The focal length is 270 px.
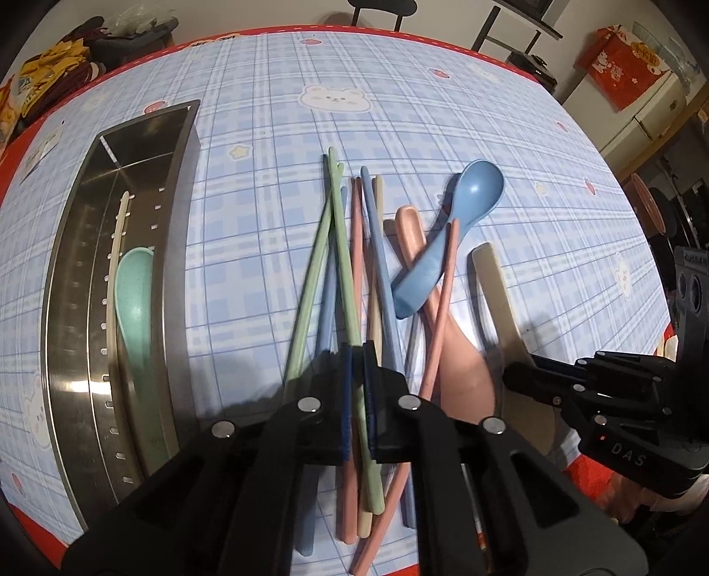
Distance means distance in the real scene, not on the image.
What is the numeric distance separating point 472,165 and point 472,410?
171mm

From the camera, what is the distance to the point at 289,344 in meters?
0.135

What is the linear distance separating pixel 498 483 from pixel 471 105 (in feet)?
1.167

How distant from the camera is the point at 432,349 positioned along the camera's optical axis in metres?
0.131

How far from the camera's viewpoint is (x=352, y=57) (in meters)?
0.253

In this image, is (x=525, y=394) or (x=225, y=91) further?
(x=225, y=91)

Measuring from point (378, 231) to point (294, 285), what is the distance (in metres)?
0.057

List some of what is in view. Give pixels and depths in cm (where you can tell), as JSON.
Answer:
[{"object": "green spoon", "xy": [132, 301], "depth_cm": 11.1}, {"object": "dark chair", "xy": [380, 6]}, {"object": "pink spoon", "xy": [461, 367], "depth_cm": 13.1}, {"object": "red box", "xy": [629, 66]}, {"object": "green chopstick", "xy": [341, 247], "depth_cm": 15.3}, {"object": "long steel tray", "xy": [177, 221], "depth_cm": 11.8}]

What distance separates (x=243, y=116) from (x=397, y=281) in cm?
18.6

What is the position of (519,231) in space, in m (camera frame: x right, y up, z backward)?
(0.137, 0.045, -0.195)

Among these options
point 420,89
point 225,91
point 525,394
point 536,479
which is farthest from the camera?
point 420,89

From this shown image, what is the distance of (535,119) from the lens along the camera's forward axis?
298 mm

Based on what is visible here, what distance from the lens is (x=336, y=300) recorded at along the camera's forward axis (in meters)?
0.148

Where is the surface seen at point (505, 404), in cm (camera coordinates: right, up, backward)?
(9.4, -7.5, -14.0)

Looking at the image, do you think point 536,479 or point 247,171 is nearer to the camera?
point 536,479

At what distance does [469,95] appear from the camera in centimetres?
27.0

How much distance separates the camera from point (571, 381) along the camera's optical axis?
105 millimetres

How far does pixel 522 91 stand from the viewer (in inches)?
13.41
